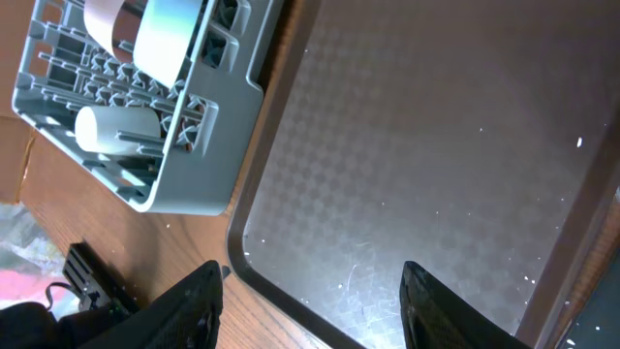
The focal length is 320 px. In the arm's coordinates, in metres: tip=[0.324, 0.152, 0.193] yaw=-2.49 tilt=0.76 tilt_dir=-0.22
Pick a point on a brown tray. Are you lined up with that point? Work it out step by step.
Brown tray: at (407, 145)
Where the gripper would land if lowered straight down: (432, 239)
Offset right in the image ≈ -0.017 m
Offset up in the image ≈ 0.081 m
Image right, in the arm's axes = (cos(yaw), sin(yaw)) = (cos(-2.49), sin(-2.49)) = (-0.795, -0.606)
Image up, in the arm's axes = (-sin(yaw), cos(yaw)) = (0.606, -0.795)
Move = offset right * image right + offset up * image up = -0.017 * (-0.795, -0.606) + 0.081 * (0.606, -0.795) = (0.063, -0.054) m
New position = tip + move = (0.324, 0.152) + (0.063, -0.054) = (0.387, 0.098) m
Length of the move = sqrt(0.063^2 + (-0.054)^2) = 0.083 m
Lined up (within 0.02 m)? 0.083 >= 0.02, so no
